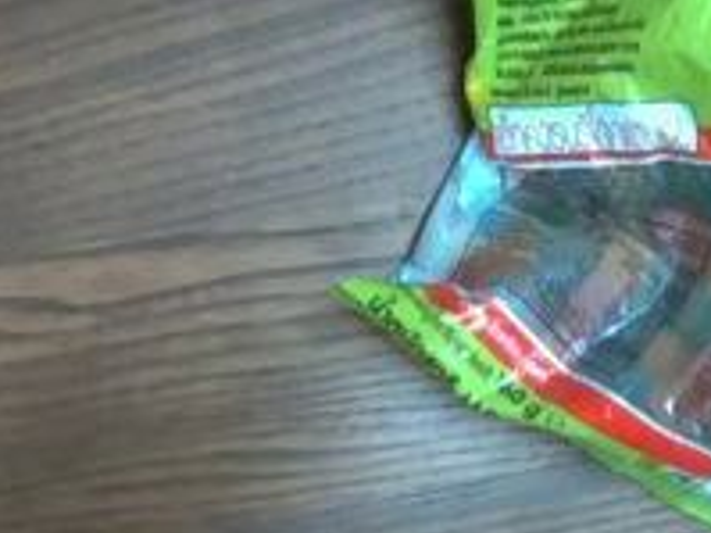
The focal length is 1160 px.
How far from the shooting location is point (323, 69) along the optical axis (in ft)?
0.981

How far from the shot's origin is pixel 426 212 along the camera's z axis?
0.969ft

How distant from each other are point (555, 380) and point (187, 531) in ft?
0.320

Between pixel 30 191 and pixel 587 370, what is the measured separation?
0.458 ft

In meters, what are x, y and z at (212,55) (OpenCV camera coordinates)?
(-0.033, -0.051, 0.299)

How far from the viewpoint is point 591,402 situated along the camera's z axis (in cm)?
25.5

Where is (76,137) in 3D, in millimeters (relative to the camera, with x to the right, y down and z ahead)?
(-65, -30, 297)

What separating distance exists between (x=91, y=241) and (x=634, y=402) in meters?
0.135

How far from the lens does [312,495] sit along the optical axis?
28.8 cm

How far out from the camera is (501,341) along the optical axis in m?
0.256

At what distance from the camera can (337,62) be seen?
0.982ft

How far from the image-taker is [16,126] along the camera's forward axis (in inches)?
11.70

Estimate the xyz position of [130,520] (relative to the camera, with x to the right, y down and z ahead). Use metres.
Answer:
(-0.052, 0.061, 0.287)

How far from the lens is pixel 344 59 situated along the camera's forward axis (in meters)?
0.299

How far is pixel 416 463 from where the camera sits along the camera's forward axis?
28.9 centimetres

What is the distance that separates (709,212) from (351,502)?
0.112 m
